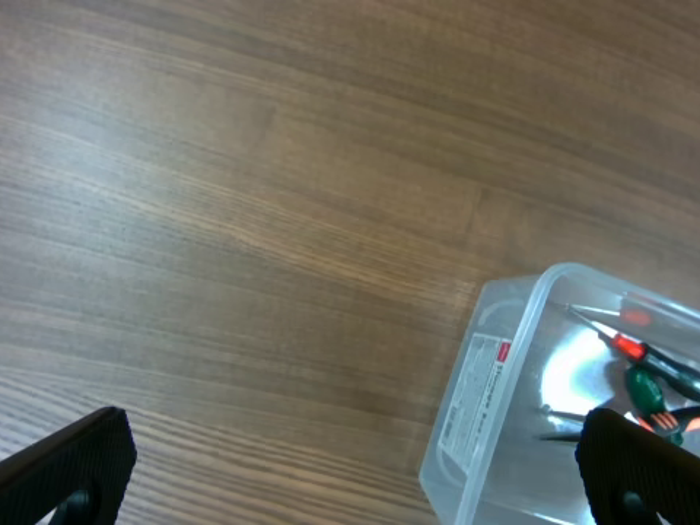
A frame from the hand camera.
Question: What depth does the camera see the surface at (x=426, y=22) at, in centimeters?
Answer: roughly 35.2cm

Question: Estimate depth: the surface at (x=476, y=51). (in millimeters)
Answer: roughly 357mm

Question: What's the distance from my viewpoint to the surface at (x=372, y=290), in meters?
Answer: roughly 0.340m

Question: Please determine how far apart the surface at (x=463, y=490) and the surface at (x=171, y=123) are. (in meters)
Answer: roughly 0.292m

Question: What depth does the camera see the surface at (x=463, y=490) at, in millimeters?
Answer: roughly 251mm

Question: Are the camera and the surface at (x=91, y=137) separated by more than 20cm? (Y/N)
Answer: Y

